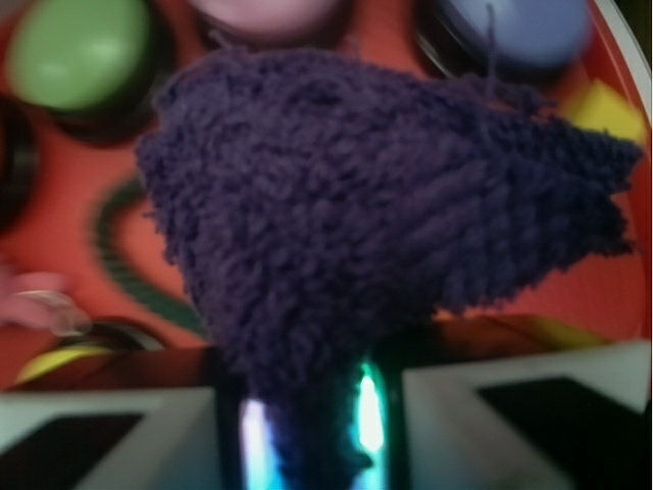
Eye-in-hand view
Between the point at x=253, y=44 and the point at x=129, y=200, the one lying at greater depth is the point at x=129, y=200.
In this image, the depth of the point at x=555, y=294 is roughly 15.7 cm.
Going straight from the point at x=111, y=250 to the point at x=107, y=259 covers 0.5 cm.
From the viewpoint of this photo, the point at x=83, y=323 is 16.8 cm away.
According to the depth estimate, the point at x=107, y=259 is 17.0 cm from the camera.
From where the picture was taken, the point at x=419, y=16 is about 15.3 cm away.
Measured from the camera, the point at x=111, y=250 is 17.0 cm away.
